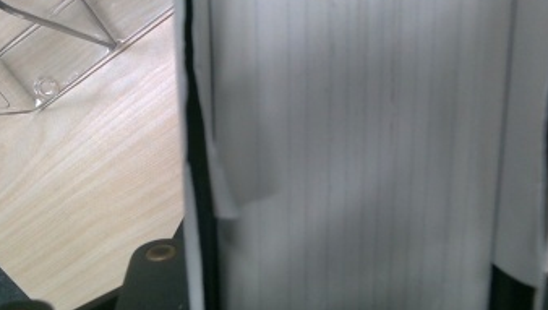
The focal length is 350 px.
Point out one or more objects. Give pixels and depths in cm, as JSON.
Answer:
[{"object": "page block", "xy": [360, 171], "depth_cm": 5.8}]

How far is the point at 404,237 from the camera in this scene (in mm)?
60

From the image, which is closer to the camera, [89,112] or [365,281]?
[365,281]

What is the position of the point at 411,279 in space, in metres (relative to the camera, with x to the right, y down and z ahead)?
(0.024, 0.022, 0.060)

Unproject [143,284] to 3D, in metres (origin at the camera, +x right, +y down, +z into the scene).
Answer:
(-0.025, 0.025, 0.066)

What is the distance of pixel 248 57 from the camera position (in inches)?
2.21

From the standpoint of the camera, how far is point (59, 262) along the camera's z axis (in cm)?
27.6

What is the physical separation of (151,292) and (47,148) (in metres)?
0.247

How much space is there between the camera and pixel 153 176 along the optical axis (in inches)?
10.63

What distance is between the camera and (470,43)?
5.6 centimetres

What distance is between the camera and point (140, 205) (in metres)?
0.273

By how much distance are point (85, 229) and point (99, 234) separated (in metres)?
0.012

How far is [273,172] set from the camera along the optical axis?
0.058m

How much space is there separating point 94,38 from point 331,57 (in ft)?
0.808

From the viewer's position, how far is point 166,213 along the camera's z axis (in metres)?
0.275

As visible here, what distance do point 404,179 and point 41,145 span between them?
28.1cm

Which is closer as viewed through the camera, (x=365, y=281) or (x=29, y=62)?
(x=365, y=281)
